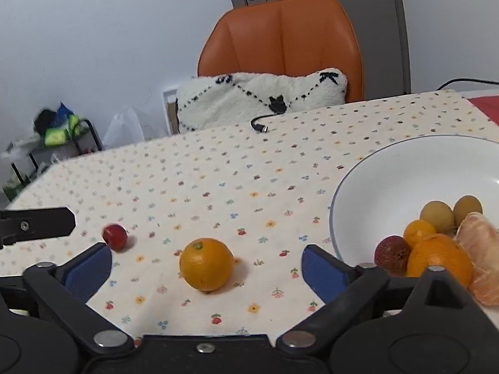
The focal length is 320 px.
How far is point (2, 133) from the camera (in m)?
2.090
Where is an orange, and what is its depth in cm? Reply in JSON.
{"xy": [207, 261], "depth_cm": 21.7}
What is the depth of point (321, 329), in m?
0.059
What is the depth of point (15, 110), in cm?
197.3
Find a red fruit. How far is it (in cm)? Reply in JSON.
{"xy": [114, 234], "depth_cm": 29.3}
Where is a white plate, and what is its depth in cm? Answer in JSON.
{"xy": [384, 193], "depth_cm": 23.2}
